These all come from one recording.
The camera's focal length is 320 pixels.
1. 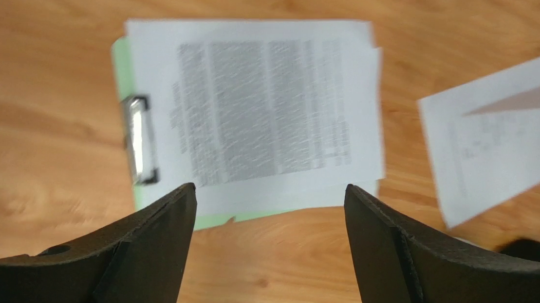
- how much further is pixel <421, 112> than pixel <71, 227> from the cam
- roughly 12.5 cm
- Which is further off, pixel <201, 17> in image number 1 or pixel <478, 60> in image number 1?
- pixel <478, 60> in image number 1
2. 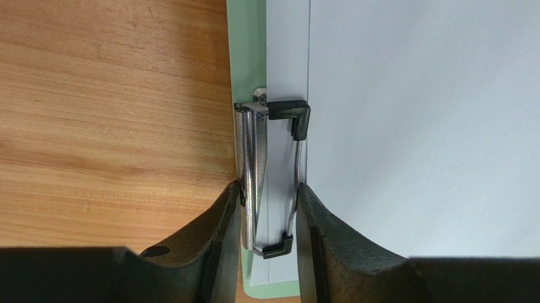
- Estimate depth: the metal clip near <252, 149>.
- roughly 13.0 cm
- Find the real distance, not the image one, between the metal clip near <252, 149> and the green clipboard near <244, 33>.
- roughly 4.5 cm
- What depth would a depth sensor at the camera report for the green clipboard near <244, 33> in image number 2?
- roughly 11.2 cm
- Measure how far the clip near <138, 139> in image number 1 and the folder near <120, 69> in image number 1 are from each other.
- roughly 7.6 cm
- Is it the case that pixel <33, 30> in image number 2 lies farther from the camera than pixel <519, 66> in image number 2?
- no
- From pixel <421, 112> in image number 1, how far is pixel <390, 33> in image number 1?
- roughly 12.2 cm
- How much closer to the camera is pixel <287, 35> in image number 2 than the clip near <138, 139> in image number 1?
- 23.0 cm
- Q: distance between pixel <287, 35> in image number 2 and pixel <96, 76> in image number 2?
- roughly 7.1 cm
